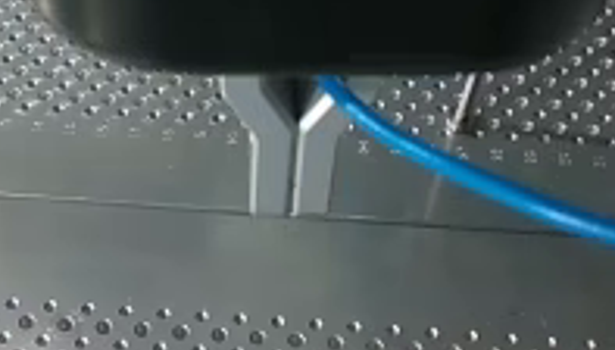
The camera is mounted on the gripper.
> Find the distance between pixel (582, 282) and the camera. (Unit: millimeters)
Around 533 millimeters.
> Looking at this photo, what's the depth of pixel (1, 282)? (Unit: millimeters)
Around 496 millimeters.
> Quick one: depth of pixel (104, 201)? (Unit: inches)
Around 21.1 inches.
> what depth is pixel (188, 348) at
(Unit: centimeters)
Around 48.3 centimeters.
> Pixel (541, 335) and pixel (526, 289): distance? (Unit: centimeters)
Around 2.8 centimeters.
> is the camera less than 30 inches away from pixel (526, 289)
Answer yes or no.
Yes.
